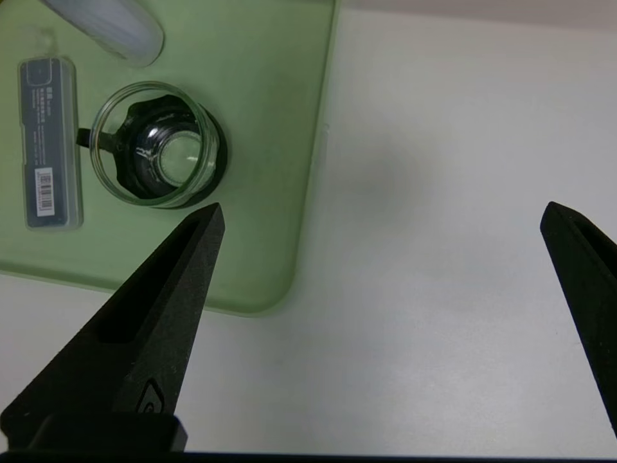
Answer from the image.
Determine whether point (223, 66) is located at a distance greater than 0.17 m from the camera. Yes.
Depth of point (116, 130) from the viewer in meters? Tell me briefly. Depth: 0.275 m.
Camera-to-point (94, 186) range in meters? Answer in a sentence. The depth is 0.321 m.
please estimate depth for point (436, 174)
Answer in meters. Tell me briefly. 0.278 m.
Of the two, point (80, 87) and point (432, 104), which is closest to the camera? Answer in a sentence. That's point (432, 104).
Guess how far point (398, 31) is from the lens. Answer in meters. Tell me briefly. Somewhere near 0.288 m.
